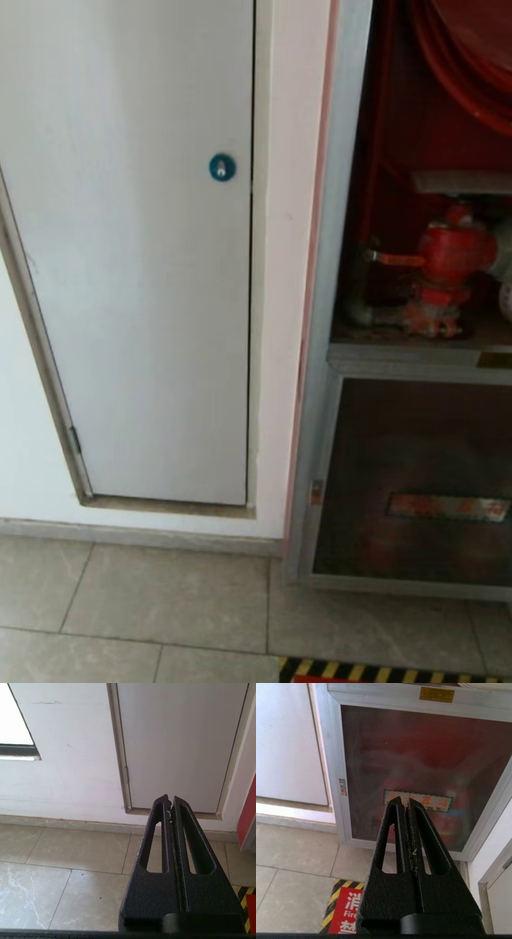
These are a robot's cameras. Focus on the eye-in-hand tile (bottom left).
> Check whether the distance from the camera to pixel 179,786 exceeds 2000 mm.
No
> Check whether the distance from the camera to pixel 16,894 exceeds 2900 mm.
No
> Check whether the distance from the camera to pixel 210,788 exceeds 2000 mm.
No
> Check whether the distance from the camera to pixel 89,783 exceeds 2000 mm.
No
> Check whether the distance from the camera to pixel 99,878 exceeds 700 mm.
Yes
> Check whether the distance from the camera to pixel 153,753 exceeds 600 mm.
Yes
